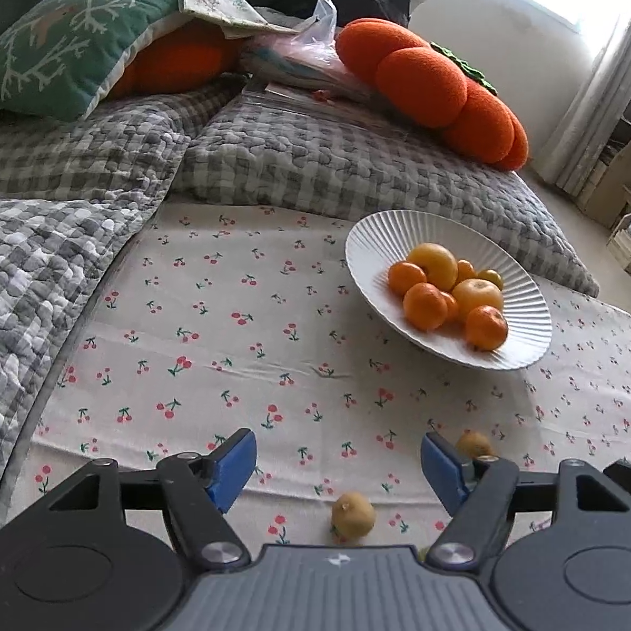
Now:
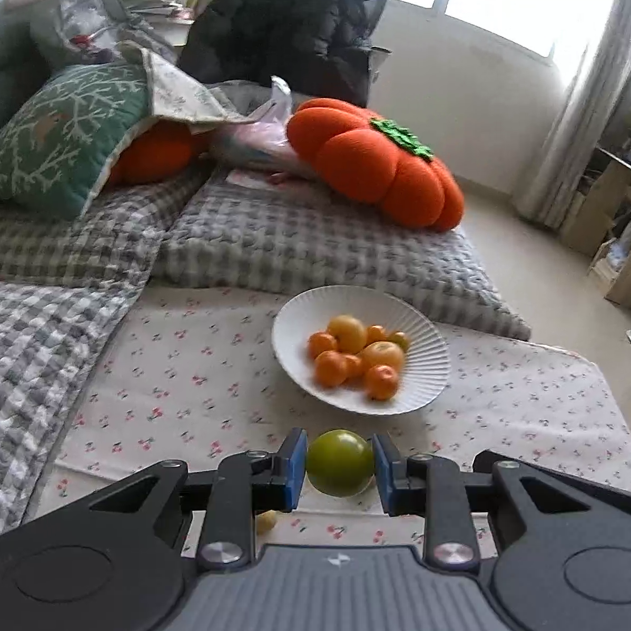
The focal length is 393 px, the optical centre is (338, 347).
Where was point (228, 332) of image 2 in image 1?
[276, 258]
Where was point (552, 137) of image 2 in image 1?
[577, 105]
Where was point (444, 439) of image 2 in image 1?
[544, 403]
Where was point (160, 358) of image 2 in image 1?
[186, 289]
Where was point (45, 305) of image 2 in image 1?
[28, 217]
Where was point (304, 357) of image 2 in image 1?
[386, 292]
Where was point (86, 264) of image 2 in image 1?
[88, 172]
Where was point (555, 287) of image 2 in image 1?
[577, 254]
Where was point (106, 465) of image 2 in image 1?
[108, 443]
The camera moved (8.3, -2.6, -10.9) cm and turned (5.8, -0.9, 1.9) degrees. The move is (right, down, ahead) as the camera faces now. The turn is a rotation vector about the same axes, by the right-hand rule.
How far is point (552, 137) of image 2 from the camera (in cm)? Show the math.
Match in image 1: (577, 105)
Lens distortion: too large to triangulate
Depth by eye ≈ 188.0 cm
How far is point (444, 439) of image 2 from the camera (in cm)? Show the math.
Match in image 1: (544, 403)
Lens distortion: too large to triangulate
Depth by eye ≈ 43.6 cm
